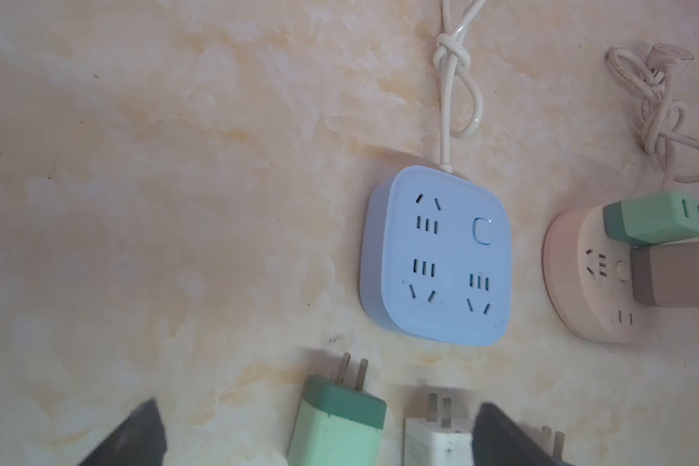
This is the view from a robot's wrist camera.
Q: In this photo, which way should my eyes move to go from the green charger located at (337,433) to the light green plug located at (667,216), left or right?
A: right
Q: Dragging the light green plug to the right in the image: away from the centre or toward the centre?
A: away from the centre
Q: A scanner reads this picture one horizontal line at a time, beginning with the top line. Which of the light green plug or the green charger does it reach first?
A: the light green plug
